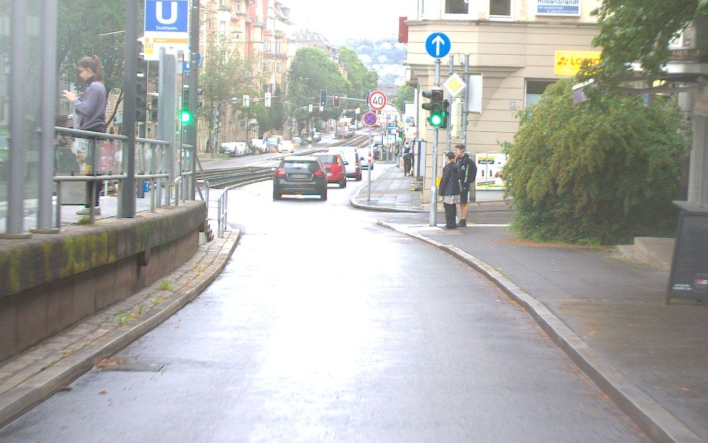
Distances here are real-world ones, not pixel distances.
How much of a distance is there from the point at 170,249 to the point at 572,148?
11.9m

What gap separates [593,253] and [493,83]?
47.7ft

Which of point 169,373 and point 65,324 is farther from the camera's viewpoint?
point 65,324

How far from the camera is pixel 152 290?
19.8 meters

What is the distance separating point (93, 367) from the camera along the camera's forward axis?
13287 millimetres

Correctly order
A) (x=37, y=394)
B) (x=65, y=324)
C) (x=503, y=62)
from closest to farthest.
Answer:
(x=37, y=394)
(x=65, y=324)
(x=503, y=62)

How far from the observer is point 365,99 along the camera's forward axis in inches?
2106

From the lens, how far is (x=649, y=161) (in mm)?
32302

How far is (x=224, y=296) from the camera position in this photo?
21.0 meters

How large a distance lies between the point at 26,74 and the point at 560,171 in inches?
771

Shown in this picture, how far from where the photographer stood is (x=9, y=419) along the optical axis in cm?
1029

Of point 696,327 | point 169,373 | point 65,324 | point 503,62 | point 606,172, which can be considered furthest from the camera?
point 503,62

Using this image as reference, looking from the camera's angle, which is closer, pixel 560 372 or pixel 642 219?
pixel 560 372

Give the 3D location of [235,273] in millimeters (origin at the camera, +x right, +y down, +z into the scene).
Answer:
(-1635, 709, 24610)

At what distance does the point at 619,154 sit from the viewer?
104 feet

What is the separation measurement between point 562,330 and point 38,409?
21.2ft

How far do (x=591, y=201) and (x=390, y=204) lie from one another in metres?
18.5

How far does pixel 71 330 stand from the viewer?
15136 mm

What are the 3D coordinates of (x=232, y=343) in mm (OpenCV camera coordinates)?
(-1068, 1064, 15743)

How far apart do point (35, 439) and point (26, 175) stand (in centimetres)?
425

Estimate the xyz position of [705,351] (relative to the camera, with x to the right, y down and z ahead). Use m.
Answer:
(2.83, 1.04, 14.30)

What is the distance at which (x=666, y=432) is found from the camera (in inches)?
394

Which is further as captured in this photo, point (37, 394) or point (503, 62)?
point (503, 62)
